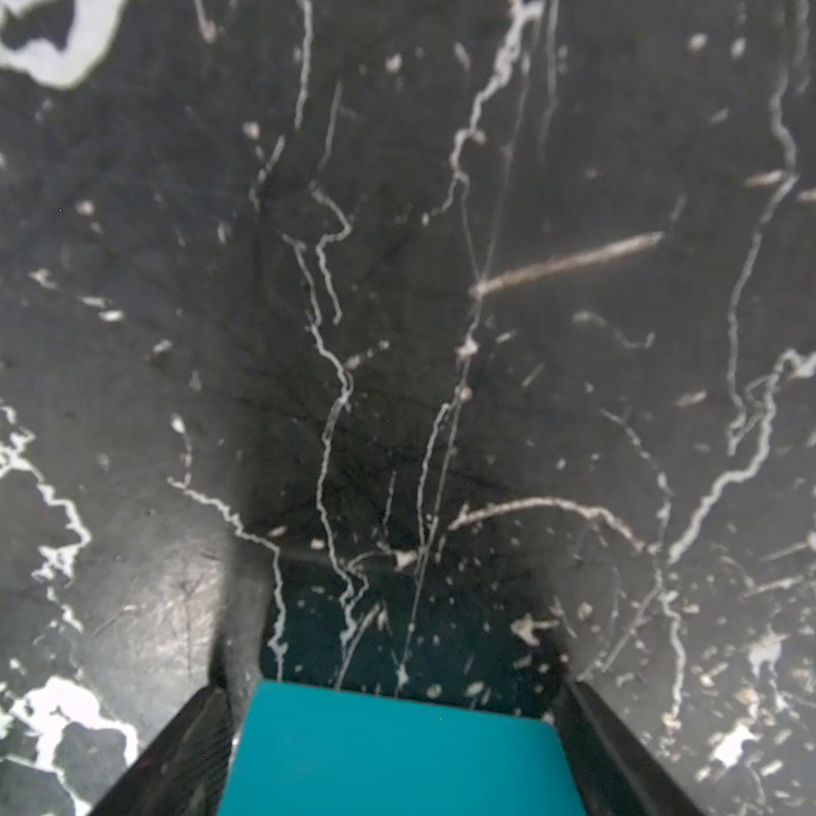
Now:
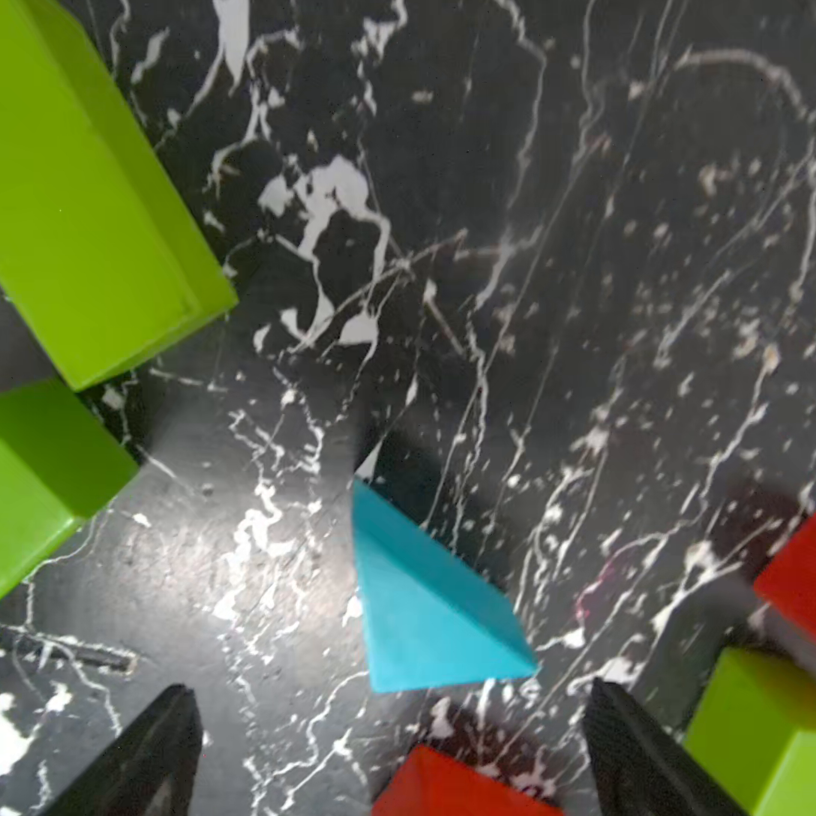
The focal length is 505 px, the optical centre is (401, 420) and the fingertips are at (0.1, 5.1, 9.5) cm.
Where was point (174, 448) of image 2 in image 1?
out of view
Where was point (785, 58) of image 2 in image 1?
[600, 498]
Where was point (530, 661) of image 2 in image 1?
out of view
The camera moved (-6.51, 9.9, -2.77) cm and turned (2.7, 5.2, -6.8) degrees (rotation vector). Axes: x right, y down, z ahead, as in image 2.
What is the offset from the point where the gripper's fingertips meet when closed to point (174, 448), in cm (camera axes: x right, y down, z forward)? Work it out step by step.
Match in image 1: out of view, so can't triangulate
Depth by eye ≈ 13.1 cm
Right of the camera = (x − centre x) × depth ÷ focal length = (174 − 401) × 13.1 ÷ 505 = -5.9 cm
Down from the camera = (y − centre y) × depth ÷ focal length = (448 − 420) × 13.1 ÷ 505 = 0.7 cm
Offset = (right, down, depth) − fingertips = (-5.9, 0.7, 13.1) − (0.1, 5.1, 9.5) = (-6.0, -4.4, 3.6) cm
Between the fingers? no
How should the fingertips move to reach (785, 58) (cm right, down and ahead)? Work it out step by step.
Match in image 1: (600, 498)
Lens distortion: small
With the camera's turn undone = (600, 498) rotated by (-2.7, -5.2, 6.8) degrees = (539, 540)
Disparity in y = 540 − 58 = 482 px
Pixels from centre = 540 − 420 = 120 px
Depth = (focal length × move down − pixels from centre × move ahead) ÷ disparity = (505 × 9.9 − 120 × (-2.77)) ÷ 482 = (4999.5 − (-332.4)) ÷ 482 = 5331.9 ÷ 482 = 11.1 cm
Right of the camera ≈ 8.5 cm
Down from the camera ≈ -7.5 cm
Offset = (right, down, depth) − fingertips = (8.5, -7.5, 11.1) − (0.1, 5.1, 9.5) = (8.4, -12.6, 1.6) cm
Between the fingers? no
